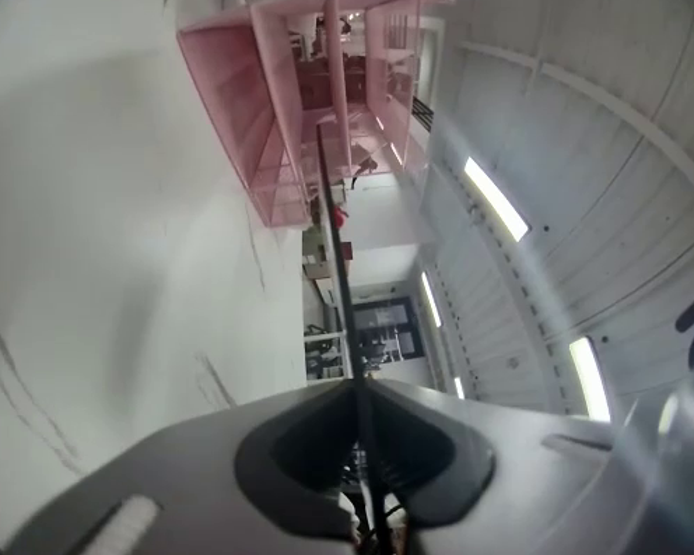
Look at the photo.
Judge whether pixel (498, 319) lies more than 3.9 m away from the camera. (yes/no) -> no
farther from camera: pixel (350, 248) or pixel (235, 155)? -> pixel (350, 248)
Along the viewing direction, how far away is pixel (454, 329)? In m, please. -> roughly 3.94 m
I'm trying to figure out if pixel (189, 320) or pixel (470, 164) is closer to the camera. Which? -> pixel (189, 320)
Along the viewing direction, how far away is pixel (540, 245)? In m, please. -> roughly 1.71 m
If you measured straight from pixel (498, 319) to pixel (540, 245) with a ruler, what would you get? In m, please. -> roughly 1.28 m
